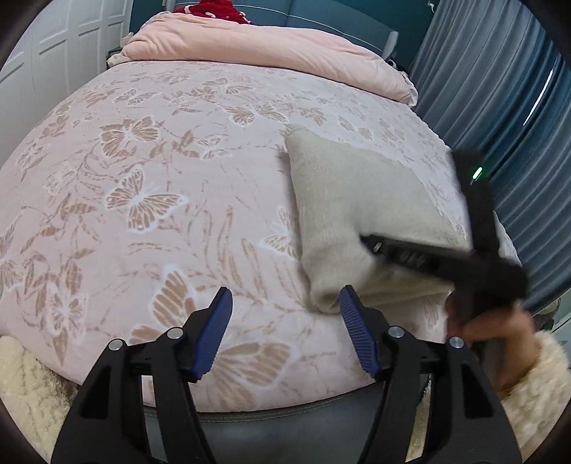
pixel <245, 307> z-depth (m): 0.194
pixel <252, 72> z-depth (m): 0.657
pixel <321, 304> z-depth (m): 0.202
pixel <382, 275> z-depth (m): 0.198
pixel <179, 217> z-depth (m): 0.231
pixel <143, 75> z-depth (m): 0.468
